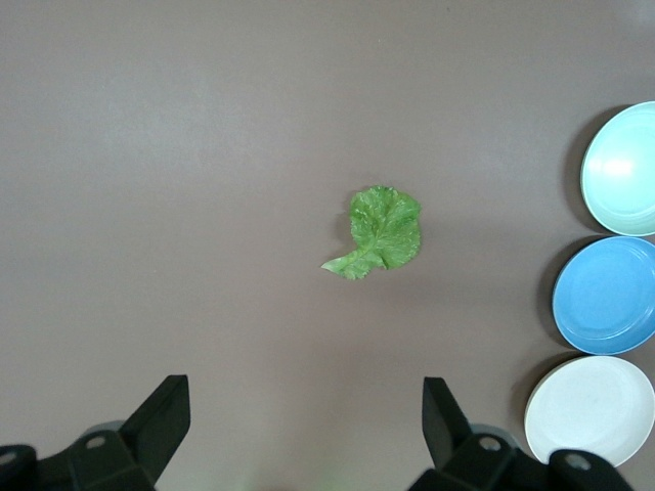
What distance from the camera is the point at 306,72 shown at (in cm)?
56.3

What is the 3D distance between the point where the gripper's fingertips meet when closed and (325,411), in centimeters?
54.6

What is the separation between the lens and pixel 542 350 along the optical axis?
0.666m

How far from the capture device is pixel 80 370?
632 millimetres

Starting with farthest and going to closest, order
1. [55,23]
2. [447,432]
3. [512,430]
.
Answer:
1. [512,430]
2. [55,23]
3. [447,432]

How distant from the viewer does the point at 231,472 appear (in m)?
0.681

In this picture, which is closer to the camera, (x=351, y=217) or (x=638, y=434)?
(x=351, y=217)

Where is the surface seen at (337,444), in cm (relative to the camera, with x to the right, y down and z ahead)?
(1.1, 33.6, 68.1)

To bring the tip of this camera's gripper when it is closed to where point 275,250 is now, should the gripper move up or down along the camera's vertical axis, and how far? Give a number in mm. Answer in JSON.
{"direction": "up", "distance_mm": 62}

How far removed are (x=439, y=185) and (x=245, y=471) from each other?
0.580m

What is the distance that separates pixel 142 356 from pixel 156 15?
19.88 inches

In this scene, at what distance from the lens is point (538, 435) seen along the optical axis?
685 millimetres

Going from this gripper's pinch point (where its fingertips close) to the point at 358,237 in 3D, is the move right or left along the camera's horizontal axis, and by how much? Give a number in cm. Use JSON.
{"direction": "right", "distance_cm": 5.3}

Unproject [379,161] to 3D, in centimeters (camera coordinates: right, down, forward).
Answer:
(7.2, -13.3, 59.3)

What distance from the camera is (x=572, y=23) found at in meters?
0.568

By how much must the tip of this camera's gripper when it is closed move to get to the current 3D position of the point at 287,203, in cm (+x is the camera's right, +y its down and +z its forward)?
(-5.5, -13.3, 43.3)

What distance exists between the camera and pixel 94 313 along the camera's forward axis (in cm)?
61.5

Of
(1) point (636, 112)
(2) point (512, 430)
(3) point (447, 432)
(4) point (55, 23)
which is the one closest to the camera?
(3) point (447, 432)

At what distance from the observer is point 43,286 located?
1.978ft

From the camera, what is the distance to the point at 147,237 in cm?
59.6

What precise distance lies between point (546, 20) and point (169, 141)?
0.570 meters

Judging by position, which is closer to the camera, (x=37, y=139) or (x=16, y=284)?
(x=37, y=139)

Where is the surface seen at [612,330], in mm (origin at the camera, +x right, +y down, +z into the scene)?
(470, 135, 656)

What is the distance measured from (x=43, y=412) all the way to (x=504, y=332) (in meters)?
0.768

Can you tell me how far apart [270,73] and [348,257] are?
0.290 m

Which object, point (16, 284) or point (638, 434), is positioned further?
point (638, 434)

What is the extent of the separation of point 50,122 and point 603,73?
80.7 centimetres
